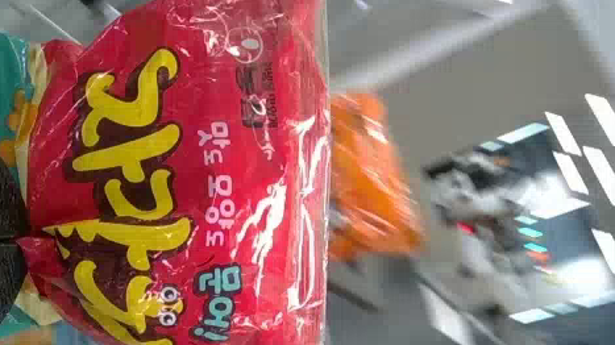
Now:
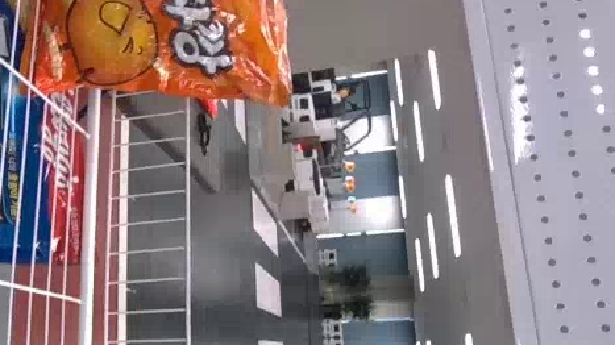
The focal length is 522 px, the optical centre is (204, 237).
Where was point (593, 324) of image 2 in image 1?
out of view
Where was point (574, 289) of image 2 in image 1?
out of view
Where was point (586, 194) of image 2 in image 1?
out of view
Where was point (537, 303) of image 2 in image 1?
out of view
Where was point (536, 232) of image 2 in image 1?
out of view
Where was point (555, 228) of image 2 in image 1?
out of view
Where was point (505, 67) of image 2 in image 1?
out of view
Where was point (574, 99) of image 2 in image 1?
out of view
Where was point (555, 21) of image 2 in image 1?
out of view
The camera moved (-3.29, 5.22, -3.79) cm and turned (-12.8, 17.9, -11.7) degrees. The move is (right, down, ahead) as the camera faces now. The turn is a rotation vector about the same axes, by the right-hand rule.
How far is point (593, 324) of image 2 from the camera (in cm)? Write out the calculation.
Match in image 1: out of view, so can't triangulate
Estimated depth ≈ 33.5 cm
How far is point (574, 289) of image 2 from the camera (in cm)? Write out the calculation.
Match in image 1: out of view, so can't triangulate
Estimated depth ≈ 34.3 cm
